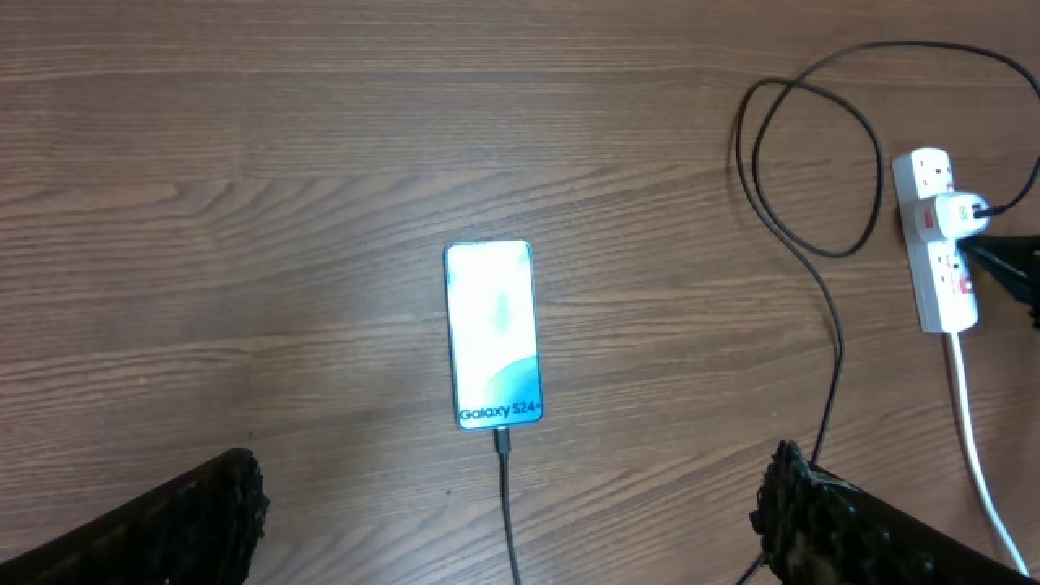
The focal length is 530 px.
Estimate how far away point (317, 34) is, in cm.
44.0
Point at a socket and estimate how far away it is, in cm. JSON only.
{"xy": [922, 169], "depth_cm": 58.3}
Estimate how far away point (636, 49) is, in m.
0.52
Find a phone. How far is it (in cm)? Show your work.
Position in the image: (489, 267)
Edges: (487, 240), (500, 427)
Size in pixels = √((500 - 487)² + (427 - 240)²) = 187 px
Physical size ≈ 15.9 cm
Depth = focal length × physical size / size in pixels = 530 × 15.9 / 187 = 45.1 cm
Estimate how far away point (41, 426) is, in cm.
36.7
